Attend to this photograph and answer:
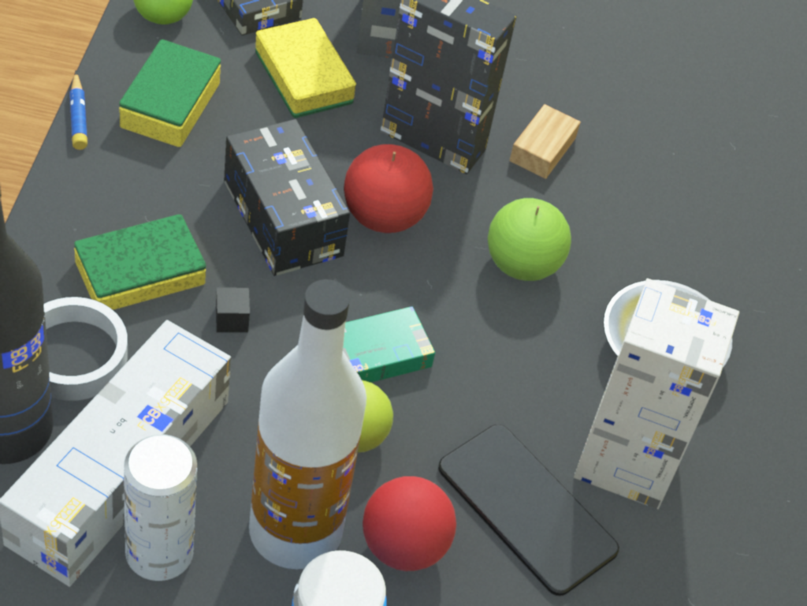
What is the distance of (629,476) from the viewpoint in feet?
4.50

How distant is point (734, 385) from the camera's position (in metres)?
1.48

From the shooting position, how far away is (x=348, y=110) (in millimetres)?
1640

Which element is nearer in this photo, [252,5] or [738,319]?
[738,319]

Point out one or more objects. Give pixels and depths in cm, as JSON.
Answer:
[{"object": "sponge", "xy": [305, 68], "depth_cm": 162.8}]

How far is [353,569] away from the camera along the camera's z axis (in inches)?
47.21

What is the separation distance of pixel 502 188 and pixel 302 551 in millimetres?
465

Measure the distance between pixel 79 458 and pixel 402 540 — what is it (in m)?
0.26

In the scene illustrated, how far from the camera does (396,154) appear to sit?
150.7cm

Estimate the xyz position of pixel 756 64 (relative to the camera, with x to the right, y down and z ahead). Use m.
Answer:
(0.375, -0.253, 1.756)

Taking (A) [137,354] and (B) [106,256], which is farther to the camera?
(B) [106,256]

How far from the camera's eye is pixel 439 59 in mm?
1519

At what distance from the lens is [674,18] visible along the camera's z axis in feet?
5.86

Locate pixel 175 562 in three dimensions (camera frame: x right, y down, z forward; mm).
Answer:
(-176, 200, 1274)

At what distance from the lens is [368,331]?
1443mm

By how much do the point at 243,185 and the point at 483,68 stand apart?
0.24m

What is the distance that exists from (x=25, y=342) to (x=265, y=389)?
0.630 ft
